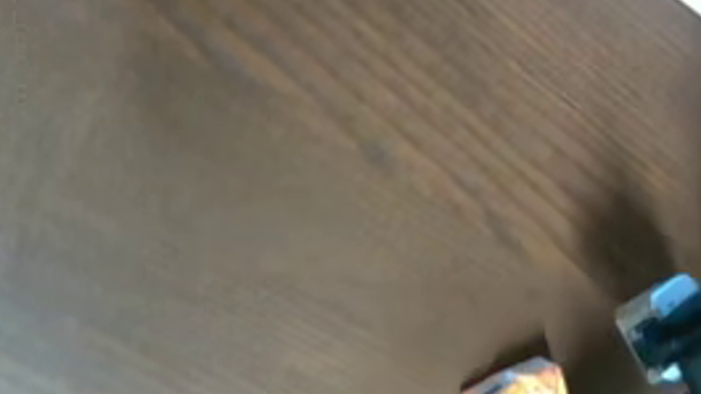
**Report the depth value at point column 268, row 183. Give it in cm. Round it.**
Approximately 42 cm.

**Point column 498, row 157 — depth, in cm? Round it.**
Roughly 47 cm from the viewpoint.

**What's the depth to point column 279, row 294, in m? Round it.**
I'd estimate 0.42 m.

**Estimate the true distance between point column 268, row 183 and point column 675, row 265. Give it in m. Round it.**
I'd say 0.26 m.

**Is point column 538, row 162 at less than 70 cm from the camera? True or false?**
True.

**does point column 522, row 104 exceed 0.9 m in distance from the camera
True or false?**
False.

